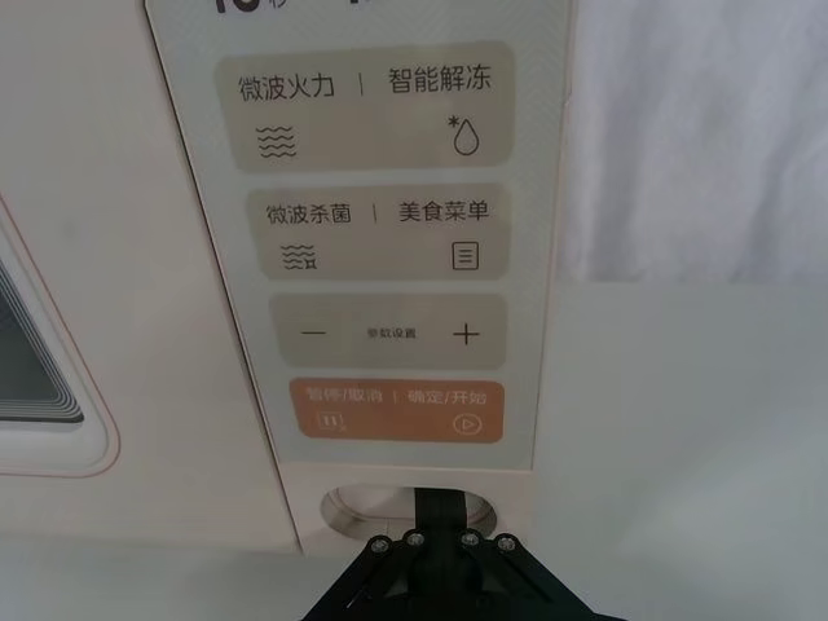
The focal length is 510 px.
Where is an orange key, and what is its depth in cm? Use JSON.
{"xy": [384, 412], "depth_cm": 14.0}
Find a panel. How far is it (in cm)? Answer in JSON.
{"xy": [375, 245], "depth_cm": 11.4}
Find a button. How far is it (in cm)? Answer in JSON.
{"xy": [387, 507], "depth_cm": 17.3}
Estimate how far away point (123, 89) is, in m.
0.102
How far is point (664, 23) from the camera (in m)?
0.341
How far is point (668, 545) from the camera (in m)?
0.196
